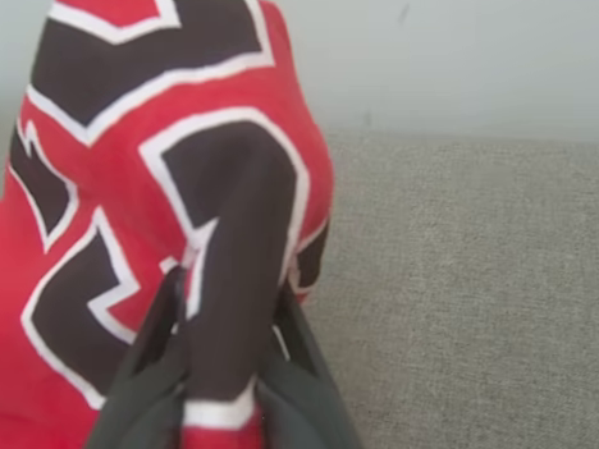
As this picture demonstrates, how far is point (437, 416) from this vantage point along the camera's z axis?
20.0 centimetres

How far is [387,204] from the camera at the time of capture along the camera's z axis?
10.50 inches

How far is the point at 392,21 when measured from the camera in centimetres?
42.0

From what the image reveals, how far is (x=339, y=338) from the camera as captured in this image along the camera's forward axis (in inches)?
8.66

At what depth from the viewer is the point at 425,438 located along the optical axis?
0.642 feet

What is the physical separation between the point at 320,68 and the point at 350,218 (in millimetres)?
225

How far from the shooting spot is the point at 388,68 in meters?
0.446

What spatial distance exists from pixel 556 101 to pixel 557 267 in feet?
0.758

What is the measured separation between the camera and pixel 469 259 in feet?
0.802

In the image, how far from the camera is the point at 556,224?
257mm

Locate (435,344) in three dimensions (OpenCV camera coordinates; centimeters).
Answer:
(4.5, 4.1, 21.8)

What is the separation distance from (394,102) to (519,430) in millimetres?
308

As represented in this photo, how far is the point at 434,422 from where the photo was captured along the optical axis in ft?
0.651

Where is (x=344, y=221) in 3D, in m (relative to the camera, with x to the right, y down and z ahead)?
(0.018, -0.001, 0.259)

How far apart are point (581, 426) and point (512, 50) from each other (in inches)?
11.17

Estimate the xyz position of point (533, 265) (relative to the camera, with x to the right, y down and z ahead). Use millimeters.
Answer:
(86, 15, 241)
